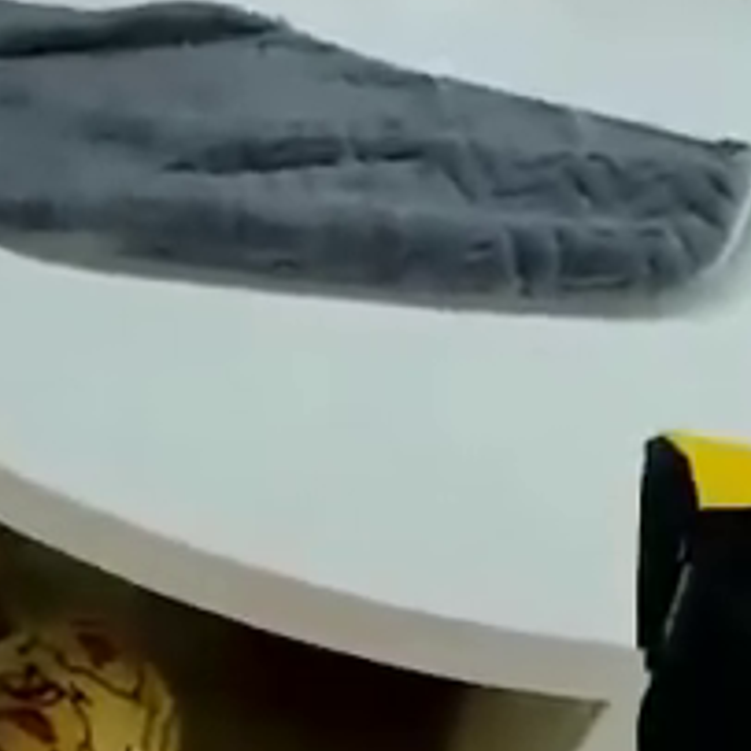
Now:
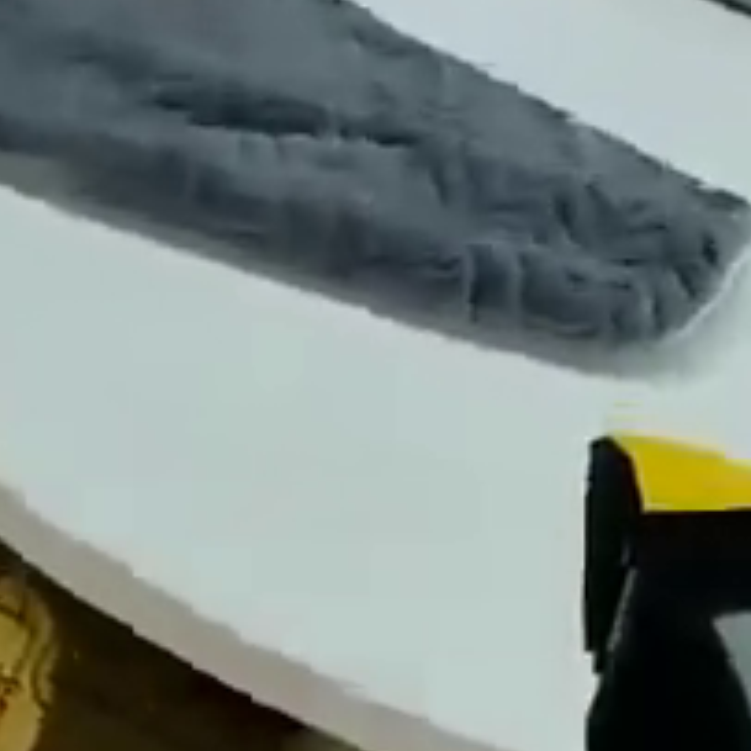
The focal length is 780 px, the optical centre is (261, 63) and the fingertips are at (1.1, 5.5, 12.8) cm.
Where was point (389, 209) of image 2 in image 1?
[417, 213]
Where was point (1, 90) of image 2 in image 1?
[26, 178]
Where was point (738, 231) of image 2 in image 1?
[744, 168]
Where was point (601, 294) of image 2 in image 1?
[633, 242]
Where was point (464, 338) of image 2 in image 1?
[508, 312]
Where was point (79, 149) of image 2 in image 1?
[113, 217]
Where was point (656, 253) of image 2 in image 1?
[672, 199]
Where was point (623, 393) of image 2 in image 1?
[666, 334]
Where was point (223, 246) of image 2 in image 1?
[267, 277]
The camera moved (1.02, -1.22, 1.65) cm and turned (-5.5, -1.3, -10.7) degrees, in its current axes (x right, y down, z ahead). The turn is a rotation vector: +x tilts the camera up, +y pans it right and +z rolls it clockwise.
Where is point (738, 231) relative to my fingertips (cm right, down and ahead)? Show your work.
Same point in image 1: (744, 168)
Lens distortion: too large to triangulate
Depth by eye ≈ 28.0 cm
Right of the camera ≈ 20.2 cm
Down from the camera ≈ 7.1 cm
Offset = (right, down, depth) - fingertips = (20.2, 7.1, 28.0) - (1.1, 5.5, 12.8) = (19.1, 1.6, 15.2) cm
Between the fingers? no
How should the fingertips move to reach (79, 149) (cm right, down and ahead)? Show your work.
Same point in image 1: (113, 217)
Lens distortion: small
Corrected for the turn = (113, 217) rotated by (5.5, 1.3, 10.7) degrees = (114, 113)
Parallax in y = 113 - 149 = -36 px
Pixels from centre = 113 - 63 = 50 px
Depth = (focal length * move down - pixels from centre * move ahead) / parallax = (780 * (-1.22) - 50 * 1.65) / (-36) = (-951.6 - 82.5) / (-36) = -1034.1 / (-36) = 28.7 cm
Right of the camera = (x - centre x) * depth / focal length = (79 - 261) * 28.7 / 780 = -6.7 cm
Down from the camera = (y - centre y) * depth / focal length = (149 - 63) * 28.7 / 780 = 3.2 cm
Offset = (right, down, depth) - fingertips = (-6.7, 3.2, 28.7) - (1.1, 5.5, 12.8) = (-7.8, -2.3, 15.9) cm
Between the fingers? no
